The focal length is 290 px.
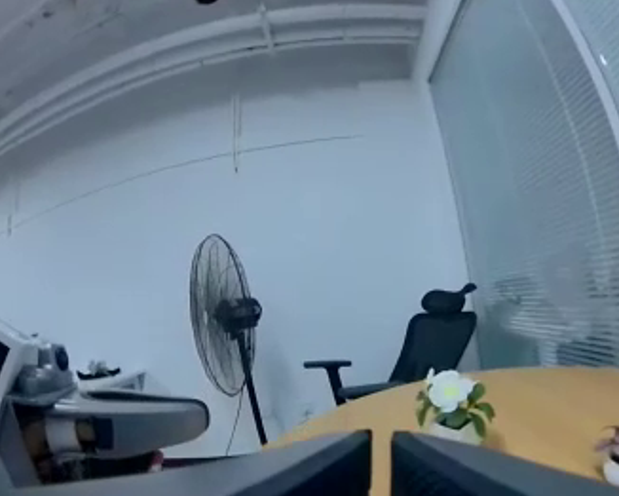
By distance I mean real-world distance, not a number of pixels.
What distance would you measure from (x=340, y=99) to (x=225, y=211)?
1144 millimetres

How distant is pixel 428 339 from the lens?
1.252 m

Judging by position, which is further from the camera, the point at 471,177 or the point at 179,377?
the point at 179,377

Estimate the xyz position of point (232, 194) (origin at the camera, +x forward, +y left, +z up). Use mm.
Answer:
(2022, 529, 364)

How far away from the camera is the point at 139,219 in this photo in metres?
2.123

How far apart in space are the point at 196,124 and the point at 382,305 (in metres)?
1.922

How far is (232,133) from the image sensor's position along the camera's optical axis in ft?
6.965

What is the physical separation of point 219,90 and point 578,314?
2.679 metres

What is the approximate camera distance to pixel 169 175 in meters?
2.144

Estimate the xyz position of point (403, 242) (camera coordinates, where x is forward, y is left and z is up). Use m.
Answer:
(1.745, -0.585, 0.044)

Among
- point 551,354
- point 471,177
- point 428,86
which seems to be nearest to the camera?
point 551,354

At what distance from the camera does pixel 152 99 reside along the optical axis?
2346 mm

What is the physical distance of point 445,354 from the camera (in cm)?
107.0

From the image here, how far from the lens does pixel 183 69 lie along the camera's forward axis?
75.43 inches

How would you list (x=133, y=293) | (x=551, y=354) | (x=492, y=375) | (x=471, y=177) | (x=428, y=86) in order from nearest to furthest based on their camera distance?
(x=492, y=375), (x=551, y=354), (x=471, y=177), (x=428, y=86), (x=133, y=293)

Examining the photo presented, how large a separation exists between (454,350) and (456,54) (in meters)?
1.526

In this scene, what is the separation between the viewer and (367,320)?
1705 millimetres

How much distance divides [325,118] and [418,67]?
75.8 centimetres

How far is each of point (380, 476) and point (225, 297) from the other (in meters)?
1.255

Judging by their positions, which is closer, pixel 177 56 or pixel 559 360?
pixel 559 360

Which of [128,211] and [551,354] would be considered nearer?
[551,354]

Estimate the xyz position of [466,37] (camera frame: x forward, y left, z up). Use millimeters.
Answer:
(1148, -699, 1092)

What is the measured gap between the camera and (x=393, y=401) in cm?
66.3
